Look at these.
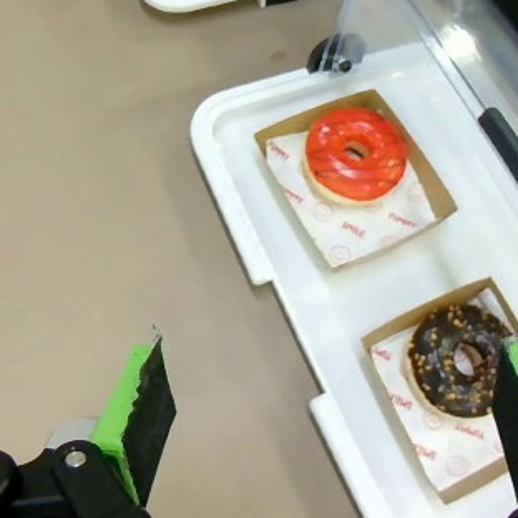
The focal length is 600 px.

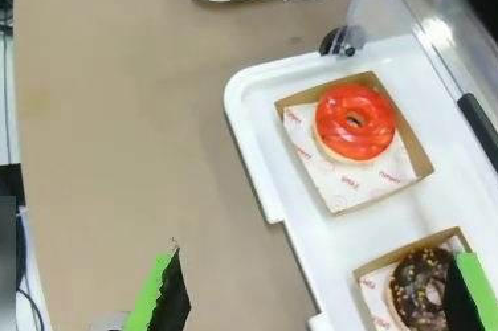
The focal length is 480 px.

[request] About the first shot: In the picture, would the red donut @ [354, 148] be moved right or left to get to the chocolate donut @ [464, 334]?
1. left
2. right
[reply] 2
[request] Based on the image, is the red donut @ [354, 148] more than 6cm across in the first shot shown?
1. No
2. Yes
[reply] 2
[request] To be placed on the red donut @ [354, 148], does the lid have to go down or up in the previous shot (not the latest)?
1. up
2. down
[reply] 2
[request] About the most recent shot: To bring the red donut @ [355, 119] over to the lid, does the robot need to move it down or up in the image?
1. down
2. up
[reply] 2
